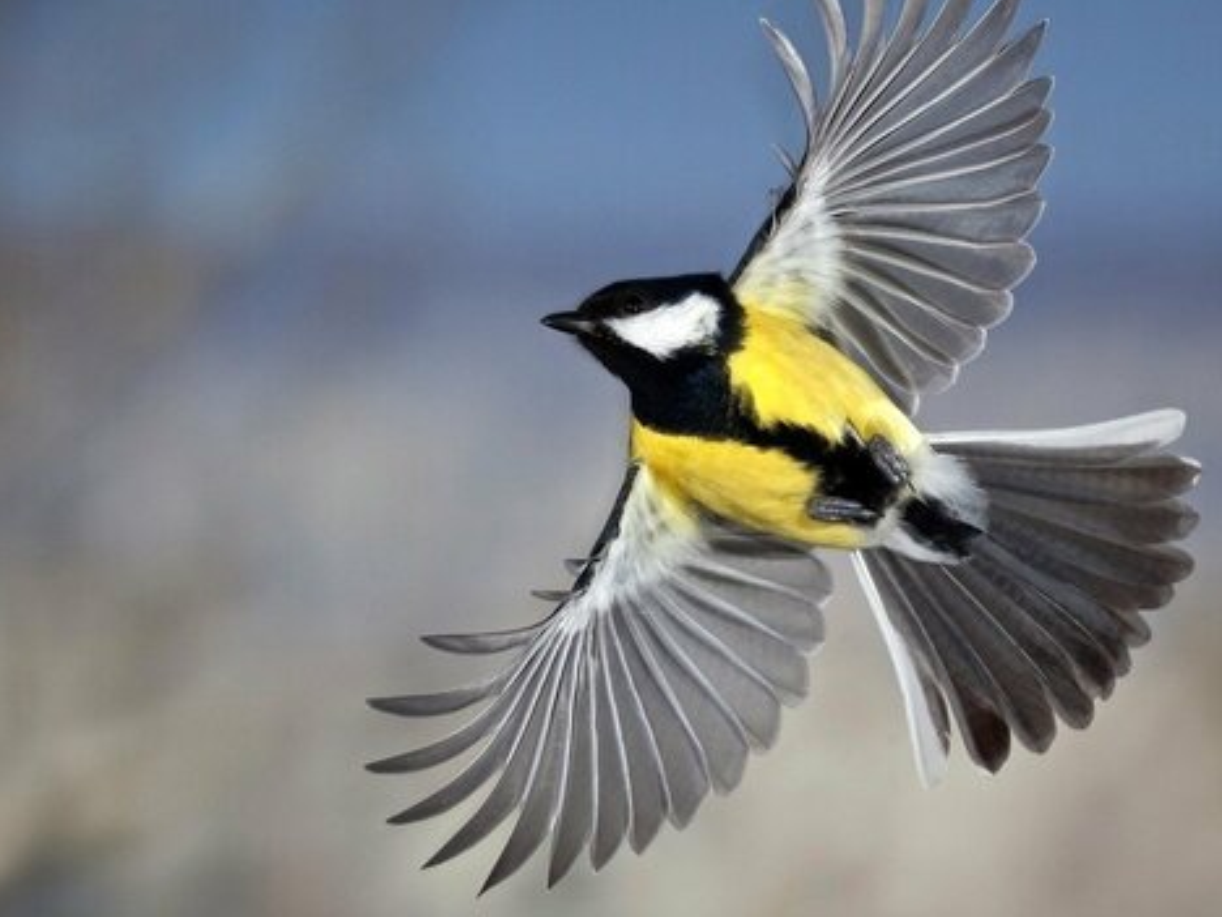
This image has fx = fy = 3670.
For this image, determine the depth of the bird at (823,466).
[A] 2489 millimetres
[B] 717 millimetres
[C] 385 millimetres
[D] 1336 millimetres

[B]

